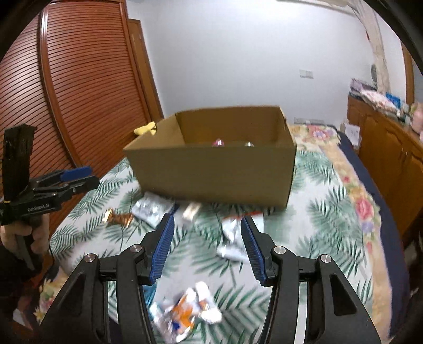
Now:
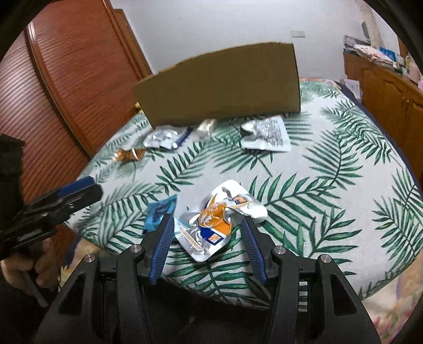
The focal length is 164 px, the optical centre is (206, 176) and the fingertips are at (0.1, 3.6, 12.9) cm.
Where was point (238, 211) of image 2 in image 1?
[201, 315]
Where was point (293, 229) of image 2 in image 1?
[239, 334]
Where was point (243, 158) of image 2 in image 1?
[217, 261]
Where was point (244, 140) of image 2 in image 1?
[221, 243]
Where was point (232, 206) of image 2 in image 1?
[197, 310]
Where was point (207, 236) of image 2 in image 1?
[175, 328]
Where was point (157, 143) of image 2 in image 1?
[144, 215]
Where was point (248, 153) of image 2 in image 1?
[222, 256]
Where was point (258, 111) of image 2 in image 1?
[245, 201]
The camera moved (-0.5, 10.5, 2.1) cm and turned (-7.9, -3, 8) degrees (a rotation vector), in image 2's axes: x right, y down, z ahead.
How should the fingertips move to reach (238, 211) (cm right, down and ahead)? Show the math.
Same point in image 1: (201, 315)
Lens distortion: too large to triangulate
Estimated depth ≈ 12.8 cm
Right of the camera ≈ 2.6 cm
Down from the camera ≈ 2.9 cm
From the fingertips = (right, down, depth) − fingertips = (2.6, 2.9, 12.8) − (0.1, 3.6, 12.9) = (2.5, -0.7, -0.1) cm
Is that point where the fingertips would close? maybe
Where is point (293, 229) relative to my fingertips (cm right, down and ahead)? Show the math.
Same point in image 1: (239, 334)
Lens distortion: too large to triangulate
Estimated depth ≈ 11.4 cm
Right of the camera ≈ 7.0 cm
Down from the camera ≈ 4.3 cm
From the fingertips = (right, down, depth) − fingertips = (7.0, 4.3, 11.4) − (0.1, 3.6, 12.9) = (6.9, 0.7, -1.5) cm
Is that point where the fingertips would close? no
